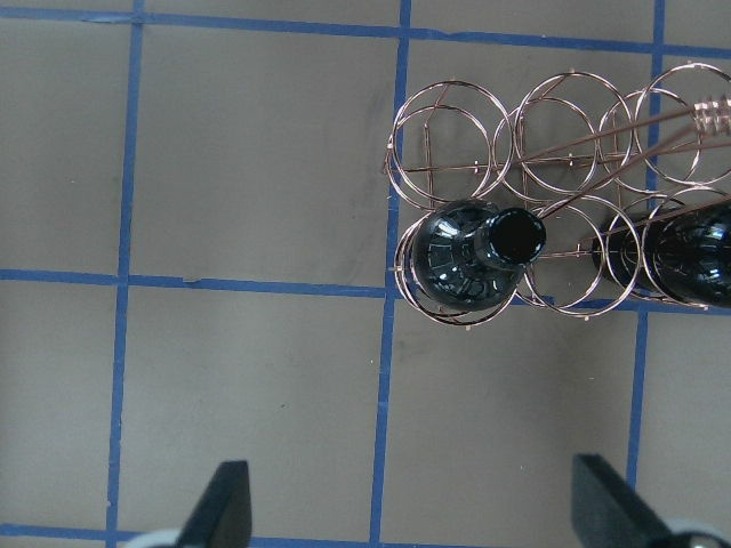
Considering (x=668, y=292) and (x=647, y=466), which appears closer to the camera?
(x=668, y=292)

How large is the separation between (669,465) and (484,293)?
320mm

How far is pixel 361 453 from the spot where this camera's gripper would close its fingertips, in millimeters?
346

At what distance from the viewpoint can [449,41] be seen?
0.480 metres

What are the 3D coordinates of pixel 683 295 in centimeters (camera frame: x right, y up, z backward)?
(21.0, -1.7, -35.5)

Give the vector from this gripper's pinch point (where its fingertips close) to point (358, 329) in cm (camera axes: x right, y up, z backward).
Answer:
(-2.4, 0.6, -32.5)

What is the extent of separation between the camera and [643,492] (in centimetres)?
49.2

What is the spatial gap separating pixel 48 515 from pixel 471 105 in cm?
54.3

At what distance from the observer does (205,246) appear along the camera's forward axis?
481 millimetres

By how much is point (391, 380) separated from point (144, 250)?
0.255 meters

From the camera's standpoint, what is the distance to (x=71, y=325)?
48.1 centimetres

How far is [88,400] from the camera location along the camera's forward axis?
0.483m

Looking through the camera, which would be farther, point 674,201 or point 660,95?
point 660,95

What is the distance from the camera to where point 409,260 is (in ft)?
1.236

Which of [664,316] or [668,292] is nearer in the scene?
[668,292]

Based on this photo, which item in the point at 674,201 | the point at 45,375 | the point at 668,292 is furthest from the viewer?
the point at 45,375

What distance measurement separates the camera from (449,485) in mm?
489

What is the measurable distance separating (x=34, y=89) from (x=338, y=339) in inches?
14.05

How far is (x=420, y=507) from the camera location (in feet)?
1.606

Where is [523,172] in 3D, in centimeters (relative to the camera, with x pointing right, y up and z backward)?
(13.8, 8.9, -48.1)

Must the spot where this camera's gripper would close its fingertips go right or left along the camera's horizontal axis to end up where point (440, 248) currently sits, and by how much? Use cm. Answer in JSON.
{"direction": "right", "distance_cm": 3.0}

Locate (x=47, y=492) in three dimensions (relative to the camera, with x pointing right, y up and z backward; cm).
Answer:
(-30.1, -20.6, -48.5)

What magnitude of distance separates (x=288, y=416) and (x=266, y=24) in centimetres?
35.7

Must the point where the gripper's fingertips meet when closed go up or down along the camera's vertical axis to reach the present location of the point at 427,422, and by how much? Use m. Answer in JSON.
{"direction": "down", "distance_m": 0.081}

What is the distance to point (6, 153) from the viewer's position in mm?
476

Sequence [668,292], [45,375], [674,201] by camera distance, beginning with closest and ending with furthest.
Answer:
[668,292], [674,201], [45,375]

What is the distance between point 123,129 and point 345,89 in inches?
8.03
